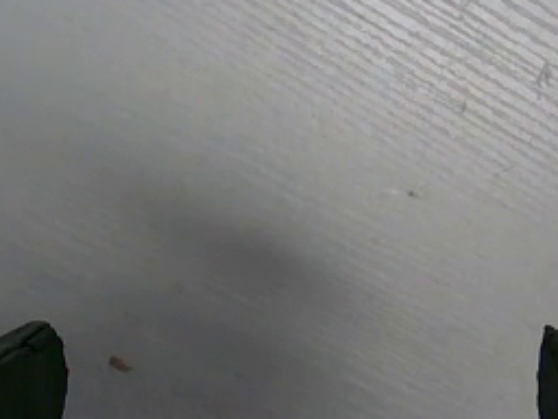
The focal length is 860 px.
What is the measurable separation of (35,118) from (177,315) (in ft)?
0.23

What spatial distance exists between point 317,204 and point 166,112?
0.05 m

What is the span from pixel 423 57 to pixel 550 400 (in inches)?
5.27

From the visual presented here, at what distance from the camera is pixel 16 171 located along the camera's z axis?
9.88 inches

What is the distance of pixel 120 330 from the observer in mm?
257

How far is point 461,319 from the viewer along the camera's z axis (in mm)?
258

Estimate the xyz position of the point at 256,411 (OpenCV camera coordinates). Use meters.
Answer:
(-0.007, 0.062, 0.261)

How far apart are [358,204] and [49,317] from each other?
9.8 cm

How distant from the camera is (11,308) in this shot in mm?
256

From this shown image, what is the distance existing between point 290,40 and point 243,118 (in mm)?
26

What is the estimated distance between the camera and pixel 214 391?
0.854 ft

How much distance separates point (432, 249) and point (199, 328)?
74 millimetres

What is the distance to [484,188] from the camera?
0.25 m

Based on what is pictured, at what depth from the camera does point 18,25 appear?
0.25 meters

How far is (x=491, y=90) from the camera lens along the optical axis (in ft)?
0.82

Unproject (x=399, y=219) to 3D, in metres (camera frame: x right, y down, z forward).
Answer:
(0.036, 0.003, 0.254)

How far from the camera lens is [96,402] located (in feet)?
0.85

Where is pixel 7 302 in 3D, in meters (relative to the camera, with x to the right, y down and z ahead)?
(-0.080, 0.027, 0.256)
